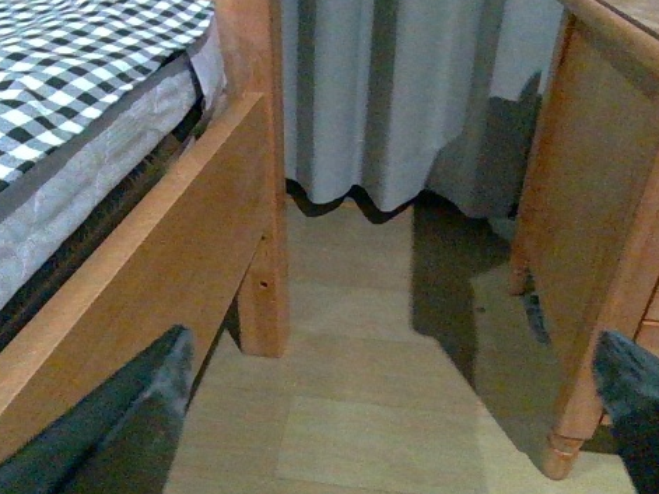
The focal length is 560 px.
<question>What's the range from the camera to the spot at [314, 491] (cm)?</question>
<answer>Estimated at 61.8 centimeters.</answer>
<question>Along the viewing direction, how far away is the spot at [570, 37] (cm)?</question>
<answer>I'd say 67.1 centimeters.</answer>
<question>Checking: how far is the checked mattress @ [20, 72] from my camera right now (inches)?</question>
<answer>Roughly 11.8 inches.</answer>
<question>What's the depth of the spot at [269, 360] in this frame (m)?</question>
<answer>Roughly 0.774 meters from the viewpoint.</answer>
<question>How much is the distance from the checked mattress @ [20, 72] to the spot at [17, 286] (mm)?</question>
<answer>It comes to 125 millimeters.</answer>
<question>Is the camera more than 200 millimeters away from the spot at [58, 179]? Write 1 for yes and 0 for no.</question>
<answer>1</answer>
